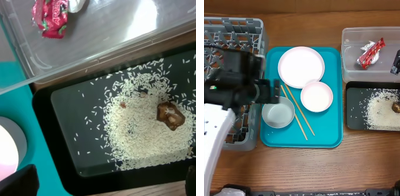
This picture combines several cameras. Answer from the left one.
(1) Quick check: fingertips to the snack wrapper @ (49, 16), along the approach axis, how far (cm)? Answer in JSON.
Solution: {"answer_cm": 19.7}
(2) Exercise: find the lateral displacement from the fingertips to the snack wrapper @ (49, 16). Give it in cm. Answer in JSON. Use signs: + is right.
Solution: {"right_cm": -8.0}
